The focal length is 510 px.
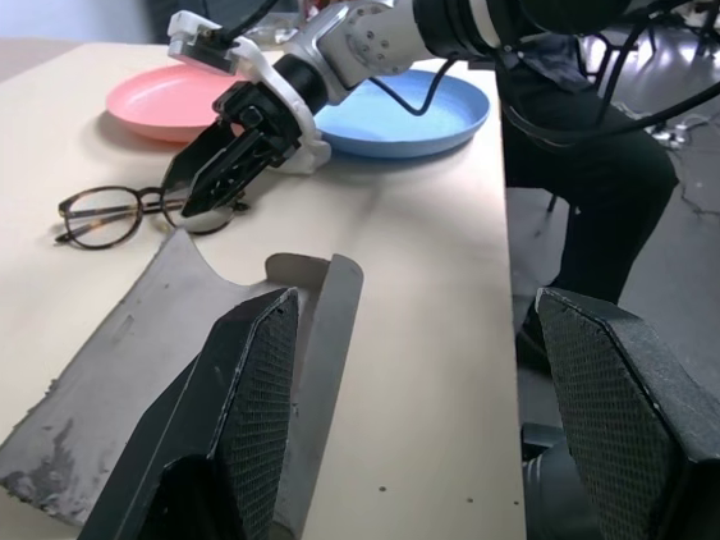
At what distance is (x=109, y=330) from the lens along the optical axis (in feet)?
0.782

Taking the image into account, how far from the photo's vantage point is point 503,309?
0.304 metres

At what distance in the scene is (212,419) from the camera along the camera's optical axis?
0.063 meters

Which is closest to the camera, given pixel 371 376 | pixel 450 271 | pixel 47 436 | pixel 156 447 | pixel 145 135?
pixel 156 447

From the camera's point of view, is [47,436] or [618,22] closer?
[47,436]

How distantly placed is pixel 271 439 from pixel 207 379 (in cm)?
1.8

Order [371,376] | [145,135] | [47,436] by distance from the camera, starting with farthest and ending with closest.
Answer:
[145,135] → [371,376] → [47,436]

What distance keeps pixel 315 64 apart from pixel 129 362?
258mm

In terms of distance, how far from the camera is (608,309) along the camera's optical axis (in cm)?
8.4

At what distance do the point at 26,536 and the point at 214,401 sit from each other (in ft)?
0.636

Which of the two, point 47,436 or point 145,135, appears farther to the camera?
point 145,135

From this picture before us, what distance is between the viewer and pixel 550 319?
10.0 centimetres

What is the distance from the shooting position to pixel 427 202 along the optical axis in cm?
39.9

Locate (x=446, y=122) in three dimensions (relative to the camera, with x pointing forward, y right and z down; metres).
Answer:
(0.509, 0.089, -0.150)

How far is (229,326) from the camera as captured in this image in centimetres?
8.1

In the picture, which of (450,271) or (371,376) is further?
(450,271)

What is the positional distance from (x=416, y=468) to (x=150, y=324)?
0.152 meters

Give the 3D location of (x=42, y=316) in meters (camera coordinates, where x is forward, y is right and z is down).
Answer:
(0.303, -0.188, 0.028)

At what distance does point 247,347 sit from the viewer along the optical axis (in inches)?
2.94

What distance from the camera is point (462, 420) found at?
24.3cm

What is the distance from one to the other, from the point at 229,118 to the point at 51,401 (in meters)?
0.224

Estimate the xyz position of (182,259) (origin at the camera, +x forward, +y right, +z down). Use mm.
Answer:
(294, -102, -6)

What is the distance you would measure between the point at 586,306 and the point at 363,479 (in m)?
0.162
